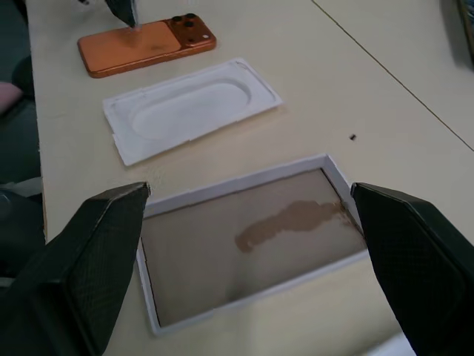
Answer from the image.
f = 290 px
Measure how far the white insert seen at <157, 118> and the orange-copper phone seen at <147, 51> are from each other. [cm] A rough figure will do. 10
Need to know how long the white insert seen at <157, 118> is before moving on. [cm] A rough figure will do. 18
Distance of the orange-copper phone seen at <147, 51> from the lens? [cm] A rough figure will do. 35
